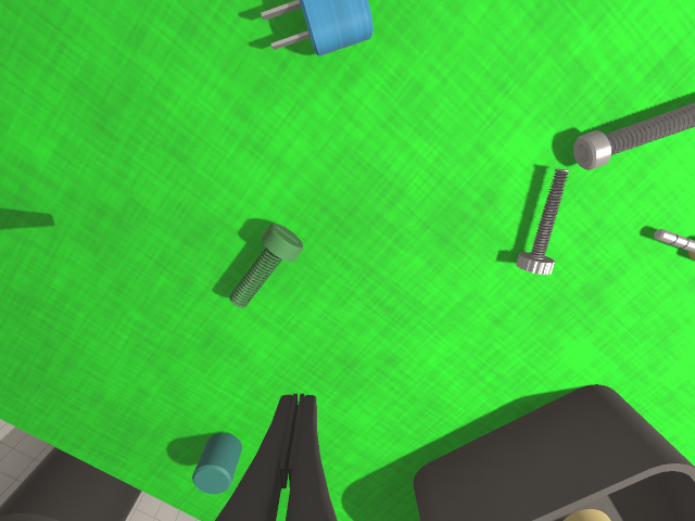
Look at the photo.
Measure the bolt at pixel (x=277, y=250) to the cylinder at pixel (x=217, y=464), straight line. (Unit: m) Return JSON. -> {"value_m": 0.153}
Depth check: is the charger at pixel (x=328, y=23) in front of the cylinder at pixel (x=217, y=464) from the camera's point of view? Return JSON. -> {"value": true}
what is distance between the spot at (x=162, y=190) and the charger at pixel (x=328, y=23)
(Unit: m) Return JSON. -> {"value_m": 0.124}
